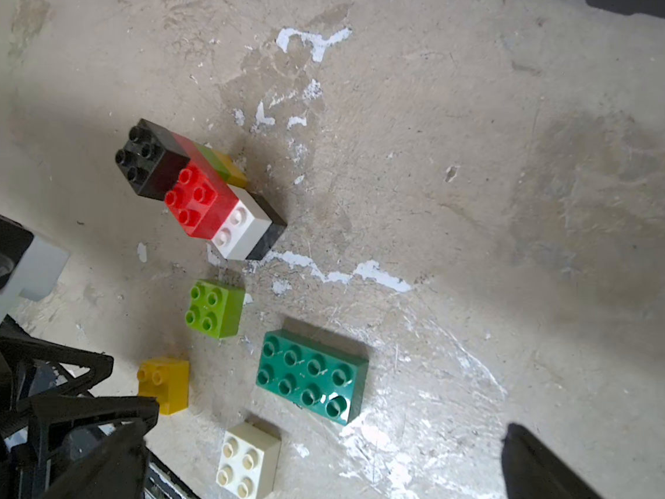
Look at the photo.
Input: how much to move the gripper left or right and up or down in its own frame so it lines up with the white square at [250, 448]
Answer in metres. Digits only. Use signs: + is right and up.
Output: -0.042, -0.136
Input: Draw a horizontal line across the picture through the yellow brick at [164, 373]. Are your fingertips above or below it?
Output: below
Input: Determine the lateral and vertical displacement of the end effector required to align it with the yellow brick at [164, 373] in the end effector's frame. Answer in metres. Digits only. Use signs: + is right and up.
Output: -0.109, -0.126
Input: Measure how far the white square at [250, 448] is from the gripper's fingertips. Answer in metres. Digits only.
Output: 0.172
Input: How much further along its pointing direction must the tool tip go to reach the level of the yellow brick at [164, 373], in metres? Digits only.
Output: 0.143
